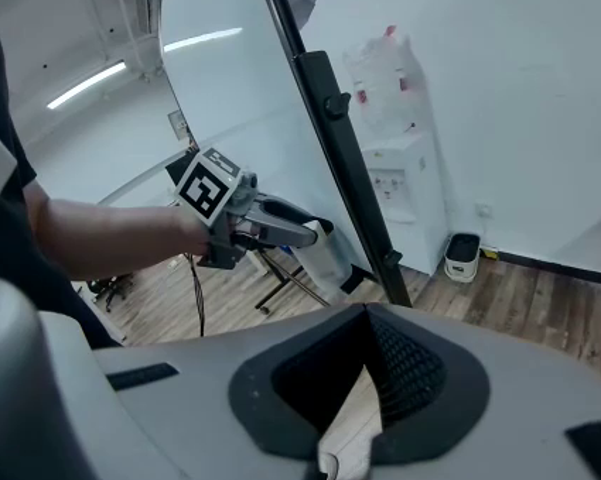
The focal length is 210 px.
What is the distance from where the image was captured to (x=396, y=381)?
0.083 m

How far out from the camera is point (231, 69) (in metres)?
0.303

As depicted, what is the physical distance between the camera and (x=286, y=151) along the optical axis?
316mm

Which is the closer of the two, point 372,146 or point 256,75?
point 256,75

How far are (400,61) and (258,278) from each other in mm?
1981

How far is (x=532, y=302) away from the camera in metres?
0.668

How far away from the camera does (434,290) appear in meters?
1.068

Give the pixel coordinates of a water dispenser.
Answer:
[393,151]

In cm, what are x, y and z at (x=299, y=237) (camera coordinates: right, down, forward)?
(-0.2, -0.3, 29.3)

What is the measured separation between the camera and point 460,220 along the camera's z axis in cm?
101.0

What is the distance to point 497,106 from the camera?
506mm

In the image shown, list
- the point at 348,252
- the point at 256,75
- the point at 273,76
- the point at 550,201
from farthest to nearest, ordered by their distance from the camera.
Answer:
the point at 550,201
the point at 348,252
the point at 256,75
the point at 273,76

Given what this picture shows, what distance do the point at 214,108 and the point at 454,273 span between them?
4.312 ft

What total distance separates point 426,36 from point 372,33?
11.41 inches

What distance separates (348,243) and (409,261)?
1.102 meters

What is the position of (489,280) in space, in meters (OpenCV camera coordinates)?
(1.021, 0.274, 0.893)

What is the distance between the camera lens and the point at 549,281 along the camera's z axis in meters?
0.647

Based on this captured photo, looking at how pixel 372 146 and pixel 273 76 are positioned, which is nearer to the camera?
pixel 273 76
